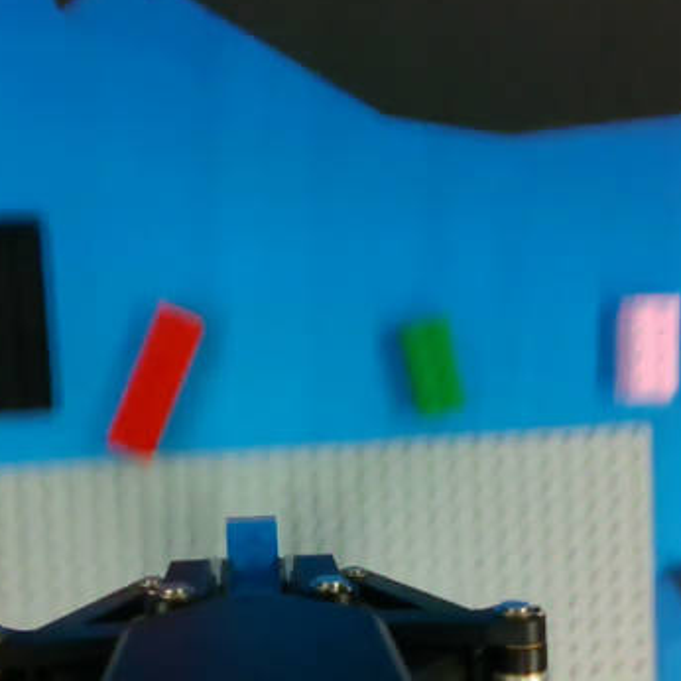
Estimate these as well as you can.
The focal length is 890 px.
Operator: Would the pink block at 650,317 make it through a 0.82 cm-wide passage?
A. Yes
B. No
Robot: B
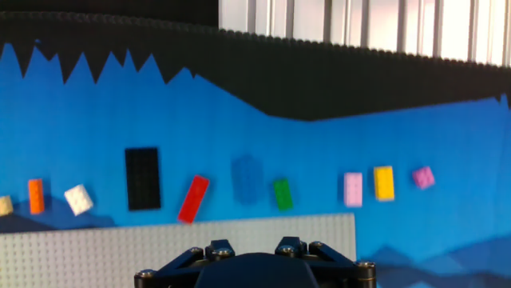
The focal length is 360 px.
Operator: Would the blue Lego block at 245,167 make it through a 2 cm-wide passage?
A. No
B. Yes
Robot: A
